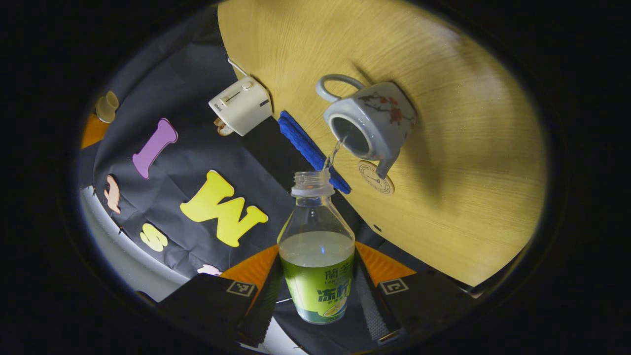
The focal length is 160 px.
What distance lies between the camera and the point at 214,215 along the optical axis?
1.874 ft

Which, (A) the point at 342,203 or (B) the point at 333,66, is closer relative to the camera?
(B) the point at 333,66

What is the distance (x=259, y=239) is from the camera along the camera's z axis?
66.8 cm

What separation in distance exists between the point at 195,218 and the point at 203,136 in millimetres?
411

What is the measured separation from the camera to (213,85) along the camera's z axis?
38.4 centimetres

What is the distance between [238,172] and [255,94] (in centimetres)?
35.5

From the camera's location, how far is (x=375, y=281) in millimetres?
69

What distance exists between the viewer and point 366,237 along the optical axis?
34.37 inches

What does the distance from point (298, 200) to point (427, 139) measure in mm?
141

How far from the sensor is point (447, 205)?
0.164 m

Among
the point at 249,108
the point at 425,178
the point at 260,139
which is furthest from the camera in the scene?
the point at 260,139

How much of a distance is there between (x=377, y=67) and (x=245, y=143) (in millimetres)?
555

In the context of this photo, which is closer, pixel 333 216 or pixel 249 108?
pixel 333 216

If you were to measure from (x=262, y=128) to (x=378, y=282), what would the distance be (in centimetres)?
62.5

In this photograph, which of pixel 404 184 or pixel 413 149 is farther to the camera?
pixel 404 184

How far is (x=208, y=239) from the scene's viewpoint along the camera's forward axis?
590 millimetres

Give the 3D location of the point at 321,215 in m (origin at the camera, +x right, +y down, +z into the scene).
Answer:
(0.003, 0.027, 0.103)

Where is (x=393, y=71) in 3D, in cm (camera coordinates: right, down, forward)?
(6.7, -10.7, 9.1)

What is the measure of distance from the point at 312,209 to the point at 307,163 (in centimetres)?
55.2

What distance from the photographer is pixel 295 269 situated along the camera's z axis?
0.093 m

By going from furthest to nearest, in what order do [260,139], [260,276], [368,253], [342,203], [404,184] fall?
[342,203], [260,139], [404,184], [368,253], [260,276]

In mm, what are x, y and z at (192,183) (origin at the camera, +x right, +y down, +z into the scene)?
(-522, 14, 516)

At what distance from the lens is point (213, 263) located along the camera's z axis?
623mm
